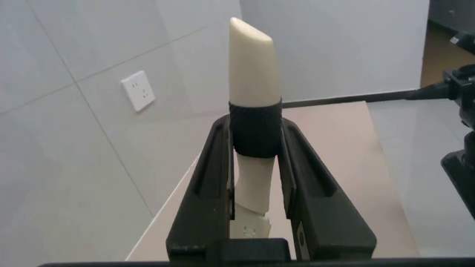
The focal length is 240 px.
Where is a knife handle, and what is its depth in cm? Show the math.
Location: (253, 70)
Endpoints: (230, 117), (281, 116)
Size in the image = √((281 − 230)² + (117 − 116)²) = 51 px
Physical size ≈ 2.2 cm
Depth = focal length × physical size / size in the image = 240 × 2.2 / 51 = 10.4 cm
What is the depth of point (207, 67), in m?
0.994
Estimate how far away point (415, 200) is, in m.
1.241
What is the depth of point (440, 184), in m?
1.301
